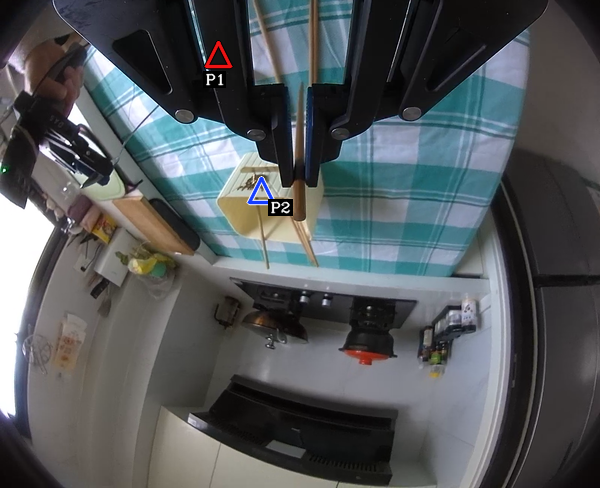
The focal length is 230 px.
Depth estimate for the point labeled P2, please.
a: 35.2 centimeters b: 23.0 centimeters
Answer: a
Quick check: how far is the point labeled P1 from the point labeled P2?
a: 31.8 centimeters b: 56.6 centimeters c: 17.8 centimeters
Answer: a
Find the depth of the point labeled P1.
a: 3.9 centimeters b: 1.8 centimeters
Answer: a
